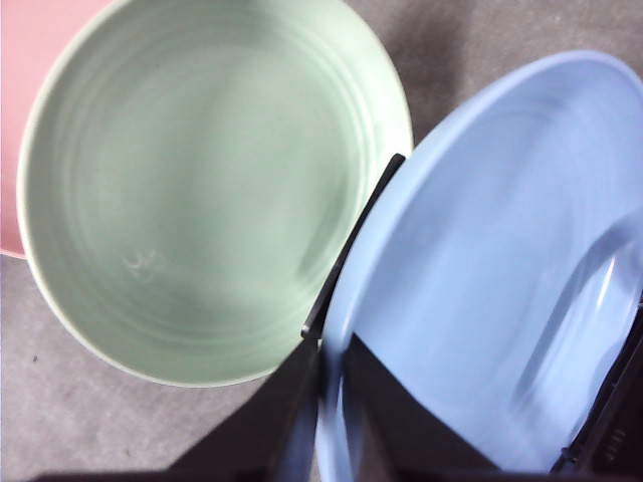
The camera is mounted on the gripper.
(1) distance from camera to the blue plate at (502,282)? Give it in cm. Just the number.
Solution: 19.7
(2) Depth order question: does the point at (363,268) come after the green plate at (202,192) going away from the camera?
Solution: no
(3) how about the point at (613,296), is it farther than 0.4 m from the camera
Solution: no
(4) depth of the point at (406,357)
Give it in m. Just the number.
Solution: 0.174
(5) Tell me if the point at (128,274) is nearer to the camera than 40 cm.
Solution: yes
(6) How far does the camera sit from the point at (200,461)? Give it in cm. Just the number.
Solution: 6.9
